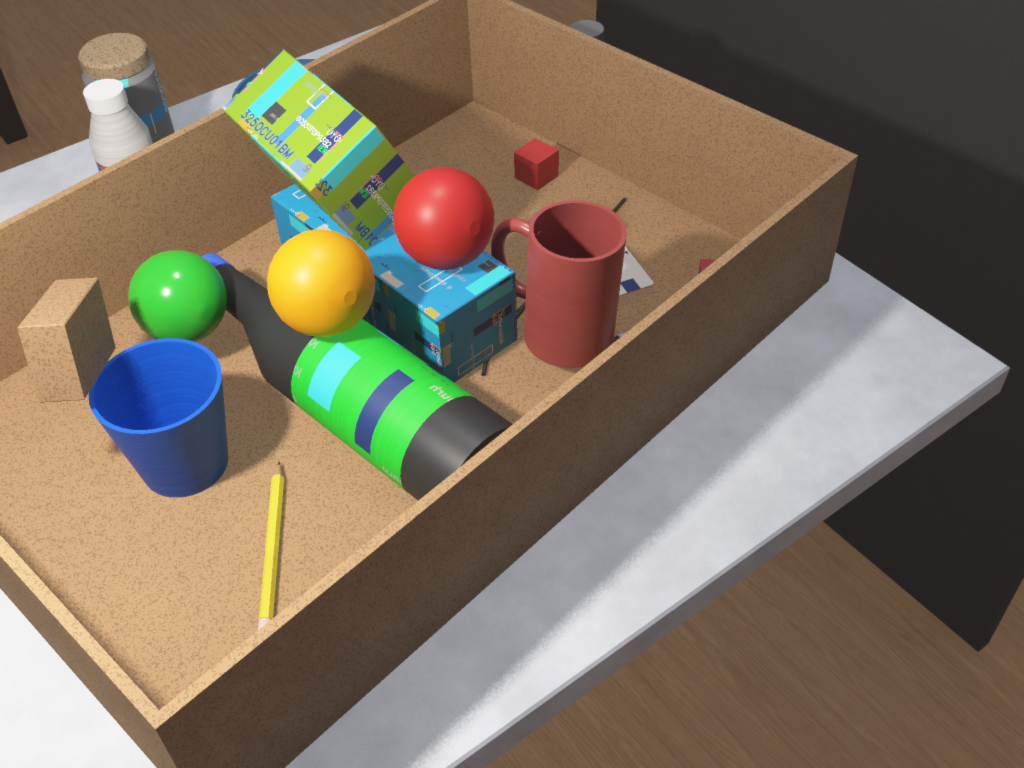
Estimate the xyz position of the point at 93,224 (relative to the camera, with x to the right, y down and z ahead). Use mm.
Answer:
(-310, -118, 836)

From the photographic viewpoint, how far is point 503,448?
0.64 meters

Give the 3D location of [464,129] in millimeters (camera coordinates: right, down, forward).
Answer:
(-44, -237, 1053)

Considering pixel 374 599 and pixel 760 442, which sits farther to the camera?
pixel 760 442

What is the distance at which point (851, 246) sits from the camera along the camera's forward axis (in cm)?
122.2

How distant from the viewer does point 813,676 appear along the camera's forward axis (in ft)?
4.43

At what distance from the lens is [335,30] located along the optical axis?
242.8 cm

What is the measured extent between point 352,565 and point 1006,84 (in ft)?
2.41

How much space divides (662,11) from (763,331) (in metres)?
0.59

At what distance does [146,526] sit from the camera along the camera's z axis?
0.75m

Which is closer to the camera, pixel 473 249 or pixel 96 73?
pixel 473 249

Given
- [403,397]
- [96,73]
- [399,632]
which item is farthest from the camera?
[96,73]

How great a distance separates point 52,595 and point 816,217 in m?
0.56

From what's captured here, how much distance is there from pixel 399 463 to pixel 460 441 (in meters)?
0.05

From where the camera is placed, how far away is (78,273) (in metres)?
0.85

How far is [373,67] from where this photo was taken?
38.06 inches

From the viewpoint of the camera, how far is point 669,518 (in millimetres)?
744
